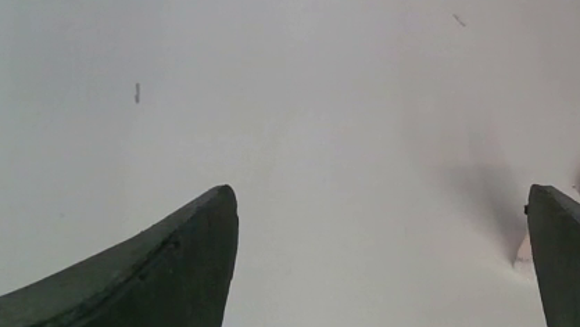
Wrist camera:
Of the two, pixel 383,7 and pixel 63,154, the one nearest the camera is pixel 63,154.
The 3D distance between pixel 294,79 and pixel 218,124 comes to 58 millimeters.
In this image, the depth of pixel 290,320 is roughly 364 millimeters.
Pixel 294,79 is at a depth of 398 millimeters.
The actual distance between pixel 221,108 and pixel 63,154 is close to 91 millimeters.
